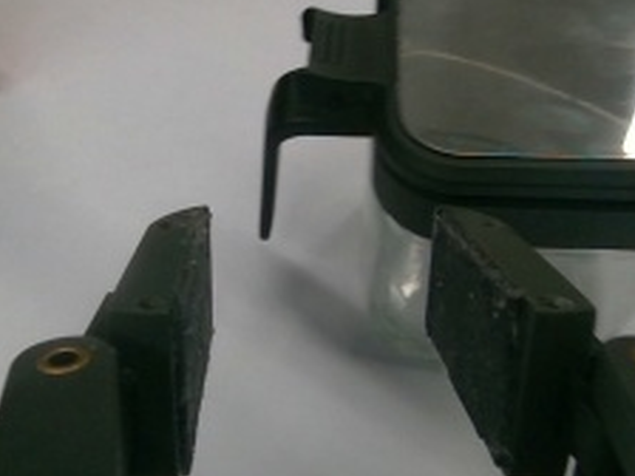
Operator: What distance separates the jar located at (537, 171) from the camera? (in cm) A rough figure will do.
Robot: 11 centimeters
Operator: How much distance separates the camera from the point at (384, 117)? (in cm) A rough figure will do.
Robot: 12 centimeters
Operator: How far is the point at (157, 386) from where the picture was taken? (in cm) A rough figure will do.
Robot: 7 centimeters
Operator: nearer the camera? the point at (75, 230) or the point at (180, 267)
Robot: the point at (180, 267)
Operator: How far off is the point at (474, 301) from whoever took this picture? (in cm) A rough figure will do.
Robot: 9 centimeters
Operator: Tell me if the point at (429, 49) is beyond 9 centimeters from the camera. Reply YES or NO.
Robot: YES
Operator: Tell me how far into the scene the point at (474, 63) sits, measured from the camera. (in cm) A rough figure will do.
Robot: 13 centimeters
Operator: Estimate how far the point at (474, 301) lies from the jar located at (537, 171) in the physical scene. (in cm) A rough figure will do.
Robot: 4 centimeters
